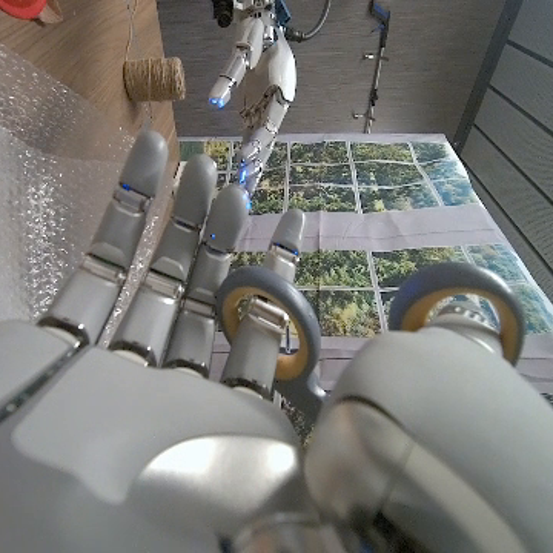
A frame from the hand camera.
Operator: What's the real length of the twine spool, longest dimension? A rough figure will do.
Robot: 11 cm
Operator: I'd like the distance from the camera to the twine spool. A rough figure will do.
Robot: 66 cm
